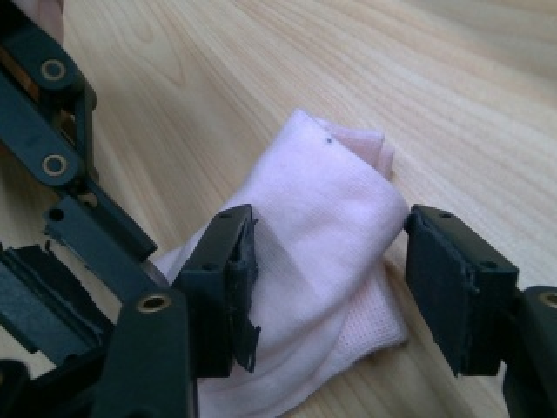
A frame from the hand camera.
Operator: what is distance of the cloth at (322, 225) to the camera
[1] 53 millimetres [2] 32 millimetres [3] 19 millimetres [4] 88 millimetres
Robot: 4
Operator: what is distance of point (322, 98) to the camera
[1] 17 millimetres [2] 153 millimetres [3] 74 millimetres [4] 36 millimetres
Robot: 2
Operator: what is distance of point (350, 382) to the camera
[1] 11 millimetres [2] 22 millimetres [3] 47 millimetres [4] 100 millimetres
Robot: 4
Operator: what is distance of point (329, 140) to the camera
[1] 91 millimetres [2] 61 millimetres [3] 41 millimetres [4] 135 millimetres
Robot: 1
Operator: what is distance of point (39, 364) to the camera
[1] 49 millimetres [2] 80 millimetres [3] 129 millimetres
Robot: 3
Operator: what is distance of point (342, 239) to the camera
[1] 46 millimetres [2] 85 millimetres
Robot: 2
